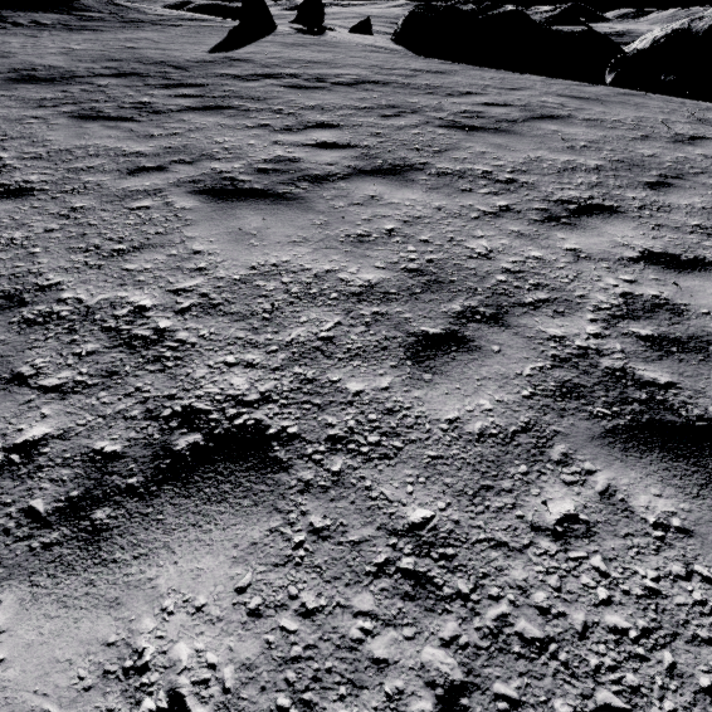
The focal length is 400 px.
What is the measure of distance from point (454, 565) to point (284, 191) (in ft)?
12.3

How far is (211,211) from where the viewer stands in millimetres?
3686

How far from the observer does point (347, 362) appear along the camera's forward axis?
2.26 metres

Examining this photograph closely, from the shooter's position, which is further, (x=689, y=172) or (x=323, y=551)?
(x=689, y=172)

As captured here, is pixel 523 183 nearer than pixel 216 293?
No

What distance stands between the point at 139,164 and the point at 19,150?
1725 millimetres

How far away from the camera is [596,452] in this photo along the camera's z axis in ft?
6.14

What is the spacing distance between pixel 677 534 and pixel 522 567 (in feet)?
2.15

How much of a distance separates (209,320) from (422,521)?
1718 millimetres

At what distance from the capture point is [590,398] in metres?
2.11

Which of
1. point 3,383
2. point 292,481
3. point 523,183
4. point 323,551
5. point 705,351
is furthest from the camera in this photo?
point 523,183

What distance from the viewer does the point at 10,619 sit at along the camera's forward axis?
1.33 m

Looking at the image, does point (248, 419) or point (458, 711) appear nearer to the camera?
point (458, 711)

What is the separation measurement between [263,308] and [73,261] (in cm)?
163

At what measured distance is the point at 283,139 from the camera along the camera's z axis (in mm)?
5491

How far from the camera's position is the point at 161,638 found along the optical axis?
1.31 m

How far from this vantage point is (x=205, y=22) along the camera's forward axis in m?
17.8

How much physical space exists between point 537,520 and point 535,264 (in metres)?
2.12

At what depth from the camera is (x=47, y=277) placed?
2817mm

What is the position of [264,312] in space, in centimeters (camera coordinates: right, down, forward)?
(-59, -28, 258)

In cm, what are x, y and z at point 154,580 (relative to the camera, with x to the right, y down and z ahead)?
(-71, 78, 143)

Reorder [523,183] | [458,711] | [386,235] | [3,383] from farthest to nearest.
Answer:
[523,183] → [386,235] → [3,383] → [458,711]

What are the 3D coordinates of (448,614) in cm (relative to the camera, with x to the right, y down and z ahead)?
(31, 86, 139)
